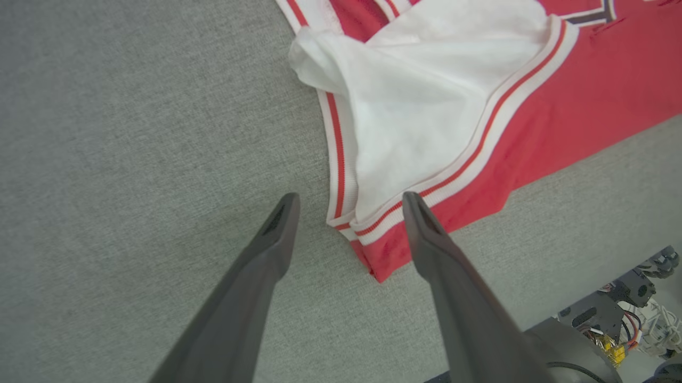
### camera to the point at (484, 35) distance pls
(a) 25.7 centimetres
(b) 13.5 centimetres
(b) 13.5 centimetres

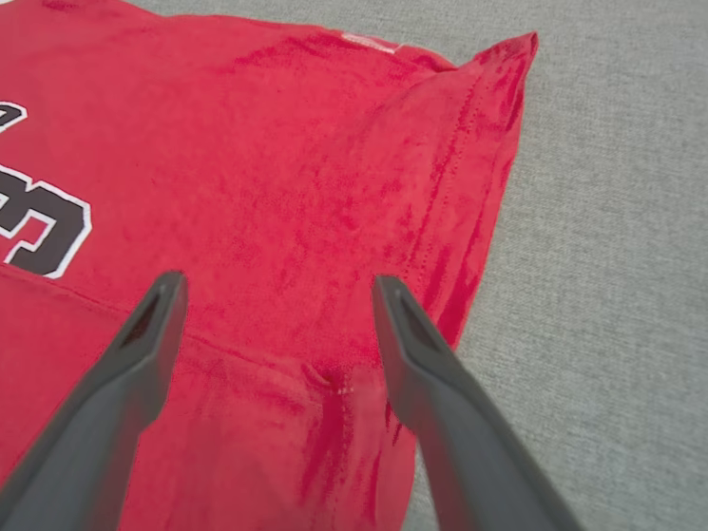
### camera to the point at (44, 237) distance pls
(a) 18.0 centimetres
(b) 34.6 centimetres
(a) 18.0 centimetres

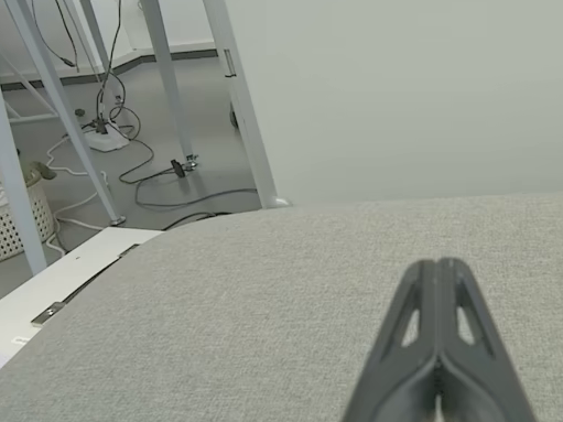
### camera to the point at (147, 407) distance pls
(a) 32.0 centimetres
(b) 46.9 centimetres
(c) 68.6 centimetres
(a) 32.0 centimetres

